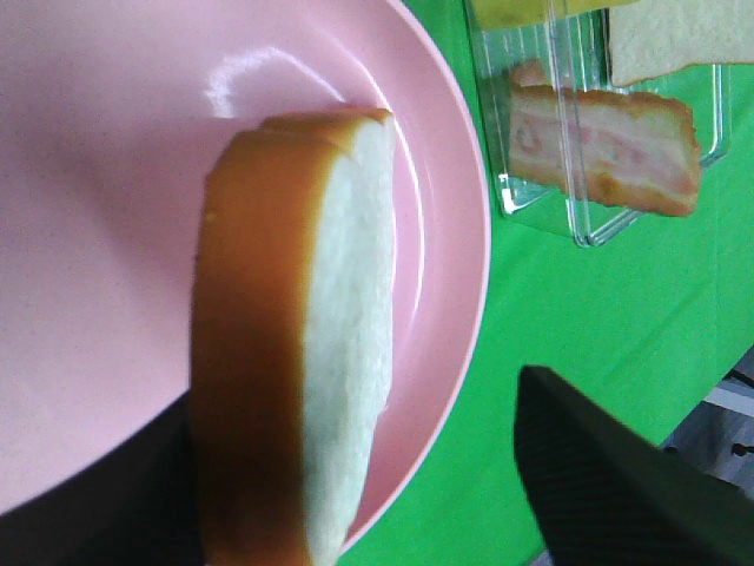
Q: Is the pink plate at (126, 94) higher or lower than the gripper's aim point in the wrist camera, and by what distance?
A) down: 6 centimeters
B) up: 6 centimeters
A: B
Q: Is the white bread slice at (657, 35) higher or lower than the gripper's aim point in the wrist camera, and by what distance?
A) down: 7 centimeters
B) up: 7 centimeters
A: B
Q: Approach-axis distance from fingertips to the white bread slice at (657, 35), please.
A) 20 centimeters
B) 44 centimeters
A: A
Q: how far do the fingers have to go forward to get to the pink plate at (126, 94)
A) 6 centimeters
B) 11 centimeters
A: A
